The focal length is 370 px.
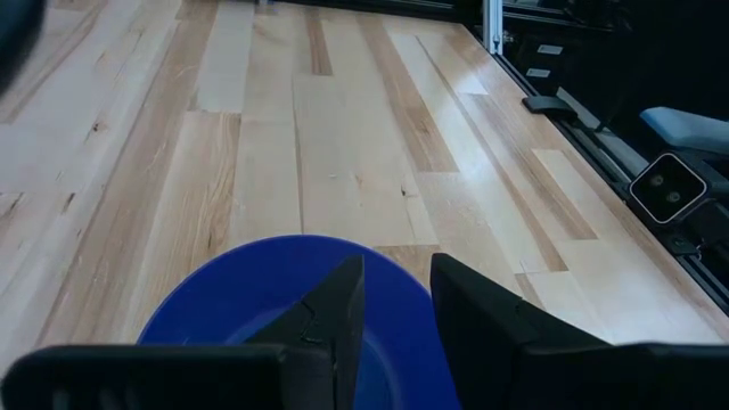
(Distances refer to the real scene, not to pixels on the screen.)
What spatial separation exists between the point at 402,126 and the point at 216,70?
0.633ft

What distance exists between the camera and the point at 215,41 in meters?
0.405

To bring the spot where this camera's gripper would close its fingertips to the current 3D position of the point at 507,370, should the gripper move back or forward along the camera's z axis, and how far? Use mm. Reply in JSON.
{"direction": "back", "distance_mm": 47}

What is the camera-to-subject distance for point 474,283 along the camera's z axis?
84 millimetres

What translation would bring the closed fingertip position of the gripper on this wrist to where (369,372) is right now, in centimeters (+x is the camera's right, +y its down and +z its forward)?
(-0.9, 6.0, 6.7)

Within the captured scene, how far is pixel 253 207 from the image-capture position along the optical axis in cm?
24.3

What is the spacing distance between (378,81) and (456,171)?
6.13 inches

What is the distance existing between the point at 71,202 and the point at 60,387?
23.9cm

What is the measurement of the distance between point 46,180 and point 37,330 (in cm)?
11.0

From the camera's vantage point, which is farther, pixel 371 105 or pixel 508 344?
pixel 371 105

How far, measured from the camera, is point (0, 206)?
0.211 m

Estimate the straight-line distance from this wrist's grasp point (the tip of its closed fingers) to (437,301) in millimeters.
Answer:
15

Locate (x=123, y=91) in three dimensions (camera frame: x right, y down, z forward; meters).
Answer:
(-0.208, -0.100, 0.312)

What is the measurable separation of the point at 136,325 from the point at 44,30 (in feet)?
1.189

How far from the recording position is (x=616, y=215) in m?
0.300

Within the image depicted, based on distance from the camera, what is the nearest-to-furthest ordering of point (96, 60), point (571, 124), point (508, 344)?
point (508, 344), point (96, 60), point (571, 124)

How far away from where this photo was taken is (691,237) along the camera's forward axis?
275mm

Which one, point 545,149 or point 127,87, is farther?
point 545,149

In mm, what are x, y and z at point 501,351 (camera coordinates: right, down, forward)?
(23, 25, 64)

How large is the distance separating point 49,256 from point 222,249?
3.43 inches

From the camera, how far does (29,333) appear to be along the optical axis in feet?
0.546

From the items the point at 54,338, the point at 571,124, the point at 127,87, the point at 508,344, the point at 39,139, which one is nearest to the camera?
the point at 508,344

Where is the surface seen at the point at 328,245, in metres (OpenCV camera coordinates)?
(-0.018, 0.018, 0.177)

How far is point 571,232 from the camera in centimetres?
27.7

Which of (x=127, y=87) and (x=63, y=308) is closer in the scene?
(x=63, y=308)

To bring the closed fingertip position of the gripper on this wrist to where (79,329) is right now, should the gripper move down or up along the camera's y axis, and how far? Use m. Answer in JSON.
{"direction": "down", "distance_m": 0.038}

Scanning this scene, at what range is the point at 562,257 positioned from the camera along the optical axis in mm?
256
